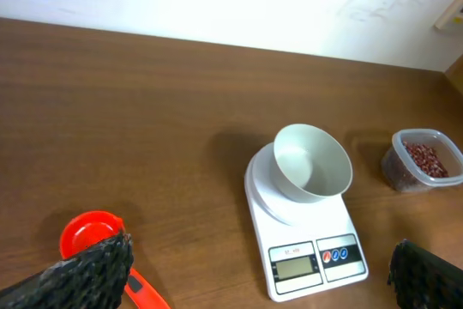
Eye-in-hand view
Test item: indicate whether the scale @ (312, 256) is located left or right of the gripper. right
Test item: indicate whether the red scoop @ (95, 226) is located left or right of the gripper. left
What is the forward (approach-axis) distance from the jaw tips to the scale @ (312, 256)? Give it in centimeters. 20.3
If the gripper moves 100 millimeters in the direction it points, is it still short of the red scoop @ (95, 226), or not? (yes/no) Yes.
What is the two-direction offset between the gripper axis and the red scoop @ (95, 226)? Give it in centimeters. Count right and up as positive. -18.8, -13.2
